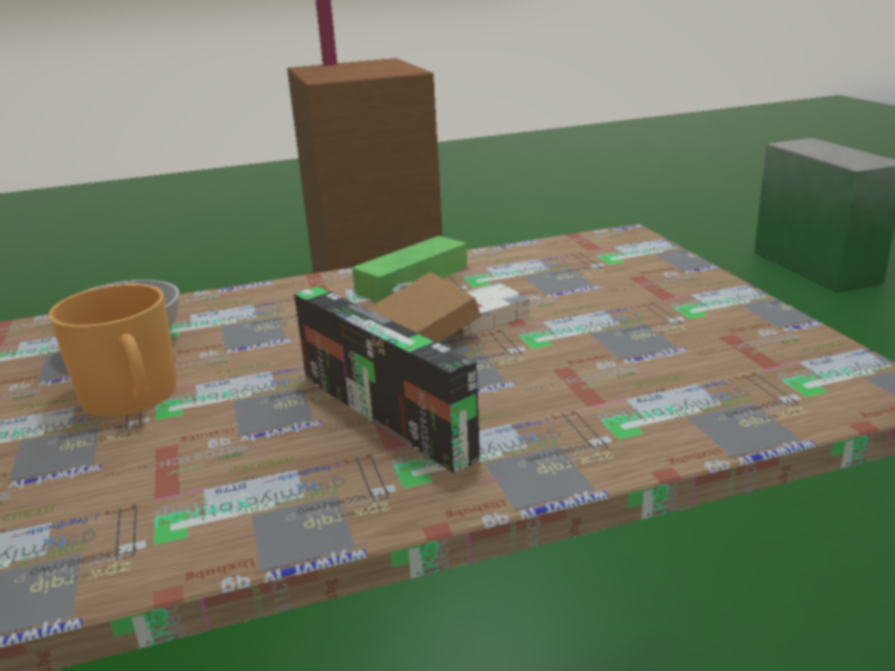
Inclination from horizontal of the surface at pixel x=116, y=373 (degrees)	86 degrees
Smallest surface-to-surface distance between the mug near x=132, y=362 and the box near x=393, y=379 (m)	0.112 metres
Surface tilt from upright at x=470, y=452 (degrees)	0 degrees
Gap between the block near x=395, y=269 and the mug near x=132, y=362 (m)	0.235 metres
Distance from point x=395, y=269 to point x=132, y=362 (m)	0.327 metres
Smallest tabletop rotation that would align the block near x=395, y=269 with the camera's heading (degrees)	46 degrees
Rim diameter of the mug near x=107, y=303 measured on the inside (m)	0.087 metres
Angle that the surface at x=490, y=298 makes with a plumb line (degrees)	90 degrees
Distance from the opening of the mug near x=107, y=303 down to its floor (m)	0.079 metres
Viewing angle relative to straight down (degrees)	65 degrees
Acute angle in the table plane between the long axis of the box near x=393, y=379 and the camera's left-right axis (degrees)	50 degrees
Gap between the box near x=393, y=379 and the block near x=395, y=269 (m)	0.157 metres
